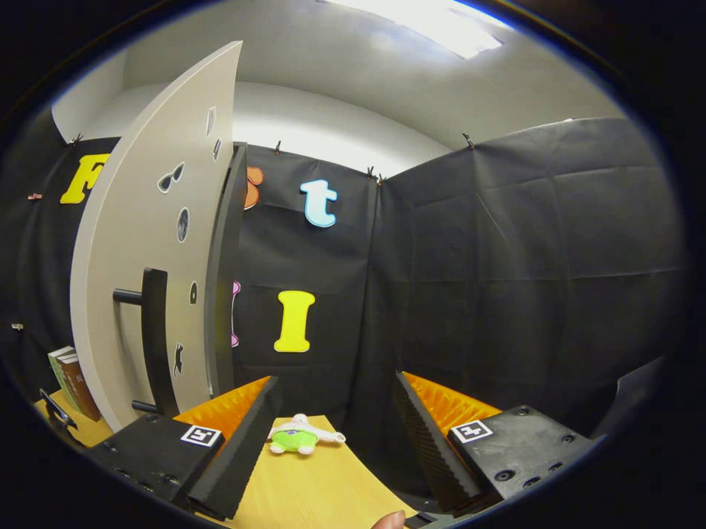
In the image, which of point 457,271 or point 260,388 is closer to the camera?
point 260,388

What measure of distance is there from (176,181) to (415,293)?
37.26 inches

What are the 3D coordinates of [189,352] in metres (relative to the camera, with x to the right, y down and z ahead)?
(-0.237, 0.146, 0.264)

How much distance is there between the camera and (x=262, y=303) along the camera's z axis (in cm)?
95.3

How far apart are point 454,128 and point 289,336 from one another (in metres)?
2.298

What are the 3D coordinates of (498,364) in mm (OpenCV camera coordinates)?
(477, 356, 592)

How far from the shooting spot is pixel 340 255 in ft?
3.939

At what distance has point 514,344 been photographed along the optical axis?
57.1 cm

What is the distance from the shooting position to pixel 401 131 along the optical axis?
1.794m

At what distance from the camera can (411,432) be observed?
0.301 feet

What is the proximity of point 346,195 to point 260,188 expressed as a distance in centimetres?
48.2

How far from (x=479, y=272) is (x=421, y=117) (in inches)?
68.89

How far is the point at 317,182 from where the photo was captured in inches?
45.06

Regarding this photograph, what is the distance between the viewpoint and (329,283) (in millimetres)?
1153

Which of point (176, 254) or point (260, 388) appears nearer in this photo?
point (260, 388)

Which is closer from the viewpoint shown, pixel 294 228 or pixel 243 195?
pixel 243 195

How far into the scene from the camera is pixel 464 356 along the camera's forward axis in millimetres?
712

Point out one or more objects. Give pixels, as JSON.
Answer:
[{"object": "pale ceiling", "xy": [332, 81]}, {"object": "bright light panel", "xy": [435, 18]}]
